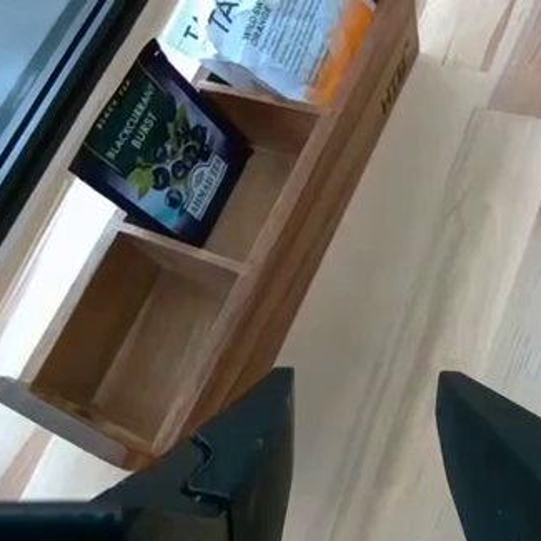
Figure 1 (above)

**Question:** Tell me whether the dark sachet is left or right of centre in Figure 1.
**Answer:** left

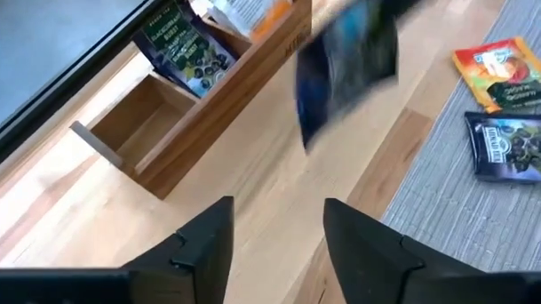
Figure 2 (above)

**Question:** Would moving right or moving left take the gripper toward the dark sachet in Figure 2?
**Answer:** right

